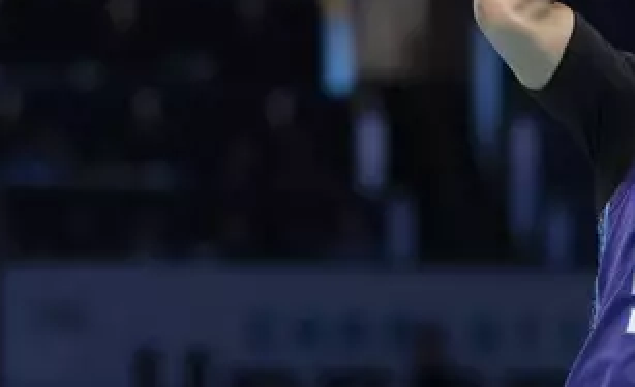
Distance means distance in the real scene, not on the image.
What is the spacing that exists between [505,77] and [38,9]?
3368 millimetres

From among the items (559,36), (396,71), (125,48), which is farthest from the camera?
(396,71)

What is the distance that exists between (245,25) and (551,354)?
5773 millimetres

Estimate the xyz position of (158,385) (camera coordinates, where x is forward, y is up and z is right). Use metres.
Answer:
(24.16, -1.05, -0.87)

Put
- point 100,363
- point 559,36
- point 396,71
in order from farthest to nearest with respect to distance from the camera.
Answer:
point 396,71
point 100,363
point 559,36

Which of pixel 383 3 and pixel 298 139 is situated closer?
pixel 298 139

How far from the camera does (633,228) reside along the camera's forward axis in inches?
335

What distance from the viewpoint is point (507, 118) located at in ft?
96.5

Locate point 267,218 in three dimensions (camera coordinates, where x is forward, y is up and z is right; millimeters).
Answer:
(25403, -142, -284)

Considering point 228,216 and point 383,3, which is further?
point 383,3

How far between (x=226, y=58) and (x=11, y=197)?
13.7 feet

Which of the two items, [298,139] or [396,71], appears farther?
[396,71]

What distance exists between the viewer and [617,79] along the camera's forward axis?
28.4ft

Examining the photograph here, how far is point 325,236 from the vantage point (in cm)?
2513

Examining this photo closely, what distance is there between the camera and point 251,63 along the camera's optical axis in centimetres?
2911

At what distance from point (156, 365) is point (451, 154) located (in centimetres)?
434

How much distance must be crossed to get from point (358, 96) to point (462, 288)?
415 centimetres

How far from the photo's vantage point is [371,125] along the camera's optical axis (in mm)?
27981

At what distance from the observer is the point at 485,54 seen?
32037 mm

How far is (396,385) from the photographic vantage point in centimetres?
2406

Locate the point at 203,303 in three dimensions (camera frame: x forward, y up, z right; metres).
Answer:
(24.17, -0.60, -0.62)

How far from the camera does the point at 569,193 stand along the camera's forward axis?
2624cm

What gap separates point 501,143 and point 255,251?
370 cm
